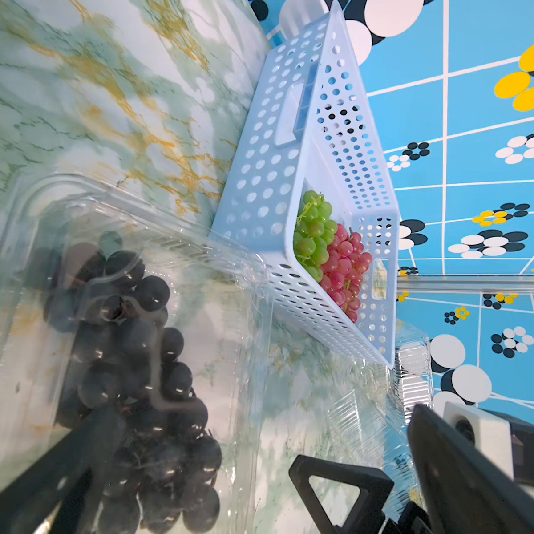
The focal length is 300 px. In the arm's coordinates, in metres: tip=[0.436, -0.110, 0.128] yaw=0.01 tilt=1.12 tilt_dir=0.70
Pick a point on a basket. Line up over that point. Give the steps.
Basket: at (300, 151)
Going straight down, the gripper lands at: (82, 376)
Gap right in the picture ≈ 0.095 m
Gap up in the picture ≈ 0.129 m
Picture right, in the arm's axes = (cos(yaw), sin(yaw)) = (cos(0.01), sin(0.01)) = (1.000, 0.010)
Picture up, in the arm's axes = (-sin(yaw), cos(yaw)) = (-0.010, 1.000)
Move = gap right × picture right + gap up × picture up = 0.095 × (1.000, 0.010) + 0.129 × (-0.010, 1.000) = (0.094, 0.130) m
Goal = tip + move = (0.436, -0.110) + (0.094, 0.130) = (0.530, 0.020) m
Distance to move = √(0.094² + 0.130²) = 0.160 m
Already lined up (within 0.02 m)? 0.160 ≥ 0.02, so no
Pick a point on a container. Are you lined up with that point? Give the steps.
Container: at (44, 358)
Going straight down, the gripper lands at: (82, 376)
Gap right in the picture ≈ -0.013 m
Gap up in the picture ≈ 0.009 m
Picture right, in the arm's axes = (cos(yaw), sin(yaw)) = (cos(0.01), sin(0.01)) = (1.000, 0.010)
Picture up, in the arm's axes = (-sin(yaw), cos(yaw)) = (-0.010, 1.000)
Move = gap right × picture right + gap up × picture up = -0.013 × (1.000, 0.010) + 0.009 × (-0.010, 1.000) = (-0.013, 0.009) m
Goal = tip + move = (0.436, -0.110) + (-0.013, 0.009) = (0.423, -0.101) m
Distance to move = √((-0.013)² + 0.009²) = 0.016 m
Lined up (within 0.02 m)? 0.016 < 0.02, so yes
